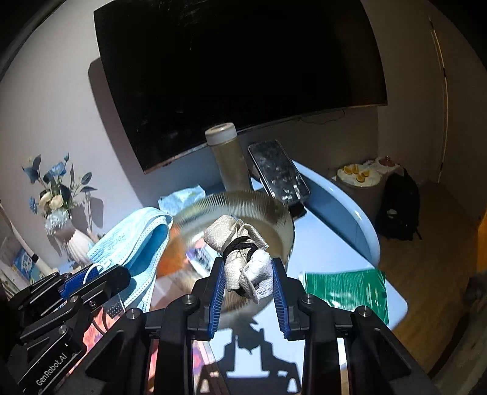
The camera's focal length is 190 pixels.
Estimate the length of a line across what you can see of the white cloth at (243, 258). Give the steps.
Actual span ~ 6.1 cm
Opposite edges: (223, 215), (262, 298)
Span in pixels = sqrt((262 - 223)**2 + (298 - 215)**2) = 92 px
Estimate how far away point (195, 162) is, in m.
0.552
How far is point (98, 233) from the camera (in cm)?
53.5
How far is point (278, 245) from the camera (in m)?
0.342
